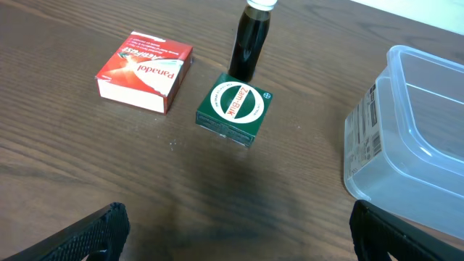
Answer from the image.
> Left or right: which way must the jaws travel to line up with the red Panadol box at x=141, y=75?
Looks like left.
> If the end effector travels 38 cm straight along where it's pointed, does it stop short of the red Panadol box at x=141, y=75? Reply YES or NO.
NO
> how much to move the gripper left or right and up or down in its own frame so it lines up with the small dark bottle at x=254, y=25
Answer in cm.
It's 2.1 cm to the right and 6.4 cm up in the gripper's frame.
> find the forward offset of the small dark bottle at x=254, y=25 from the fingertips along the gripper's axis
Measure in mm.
About 188 mm along the axis.
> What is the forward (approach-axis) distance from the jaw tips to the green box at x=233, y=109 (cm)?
Approx. 15.1 cm.
